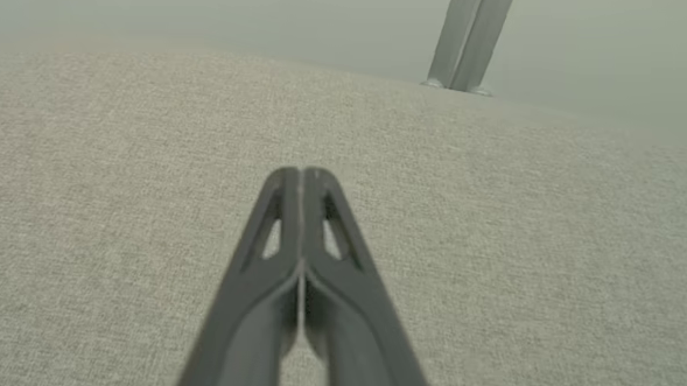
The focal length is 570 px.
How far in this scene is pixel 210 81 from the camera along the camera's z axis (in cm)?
40.6

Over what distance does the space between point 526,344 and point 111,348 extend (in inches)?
6.86

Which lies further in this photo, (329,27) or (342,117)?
(329,27)

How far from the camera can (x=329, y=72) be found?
1.518 feet

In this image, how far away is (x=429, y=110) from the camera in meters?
0.43

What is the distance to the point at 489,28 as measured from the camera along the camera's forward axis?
0.77 metres

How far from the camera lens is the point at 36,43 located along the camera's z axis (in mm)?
433

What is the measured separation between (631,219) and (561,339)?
0.401 feet

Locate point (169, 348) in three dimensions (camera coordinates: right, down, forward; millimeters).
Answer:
(-68, 61, 222)

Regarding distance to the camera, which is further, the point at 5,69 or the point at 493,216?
the point at 5,69

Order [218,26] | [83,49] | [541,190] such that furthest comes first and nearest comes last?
[218,26] > [83,49] > [541,190]

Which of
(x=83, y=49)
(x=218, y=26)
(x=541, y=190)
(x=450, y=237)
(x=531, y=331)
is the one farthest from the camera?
(x=218, y=26)

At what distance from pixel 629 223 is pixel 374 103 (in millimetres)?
180

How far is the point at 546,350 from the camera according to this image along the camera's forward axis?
260 millimetres

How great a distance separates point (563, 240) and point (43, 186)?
0.28m

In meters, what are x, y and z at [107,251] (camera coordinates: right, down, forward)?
(-0.108, 0.027, 0.254)

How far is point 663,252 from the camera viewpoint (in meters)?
0.33

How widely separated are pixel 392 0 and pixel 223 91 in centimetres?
41.9

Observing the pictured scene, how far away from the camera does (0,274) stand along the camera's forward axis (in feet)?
0.77

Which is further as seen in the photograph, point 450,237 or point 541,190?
point 541,190

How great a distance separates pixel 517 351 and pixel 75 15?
28.57 inches

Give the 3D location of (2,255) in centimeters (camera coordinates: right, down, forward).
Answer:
(-15.2, 2.9, 24.1)

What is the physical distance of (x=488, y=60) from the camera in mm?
796
